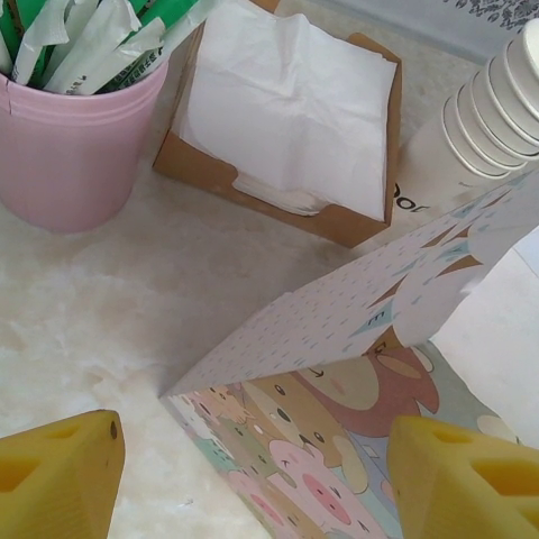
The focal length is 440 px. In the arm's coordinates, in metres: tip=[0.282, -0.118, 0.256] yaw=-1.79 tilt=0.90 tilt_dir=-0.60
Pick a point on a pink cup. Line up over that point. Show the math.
Pink cup: at (62, 154)
Spot straight below the gripper: (107, 436)
Error right in the picture ~ -0.053 m
Error up in the picture ~ 0.143 m
Picture right, in the arm's axes = (cos(yaw), sin(yaw)) = (cos(-1.79), sin(-1.79)) = (-0.217, -0.976)
Picture up, in the arm's axes = (-sin(yaw), cos(yaw)) = (0.976, -0.217)
Move = error right * picture right + error up * picture up = -0.053 * (-0.217, -0.976) + 0.143 * (0.976, -0.217) = (0.151, 0.021) m
Goal = tip + move = (0.282, -0.118) + (0.151, 0.021) = (0.433, -0.097) m
Length of the move = sqrt(0.151**2 + 0.021**2) = 0.152 m
Lined up to begin with (within 0.02 m)? 0.152 >= 0.02, so no
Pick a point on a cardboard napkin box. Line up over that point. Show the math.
Cardboard napkin box: at (184, 163)
Spot straight below the gripper: (107, 436)
Error right in the picture ~ 0.031 m
Error up in the picture ~ 0.205 m
Picture right, in the arm's axes = (cos(yaw), sin(yaw)) = (cos(-1.79), sin(-1.79)) = (-0.217, -0.976)
Picture up, in the arm's axes = (-sin(yaw), cos(yaw)) = (0.976, -0.217)
Move = error right * picture right + error up * picture up = 0.031 * (-0.217, -0.976) + 0.205 * (0.976, -0.217) = (0.193, -0.075) m
Goal = tip + move = (0.282, -0.118) + (0.193, -0.075) = (0.475, -0.193) m
Length of the move = sqrt(0.193**2 + (-0.075)**2) = 0.207 m
Lined up to begin with (within 0.02 m)? 0.207 >= 0.02, so no
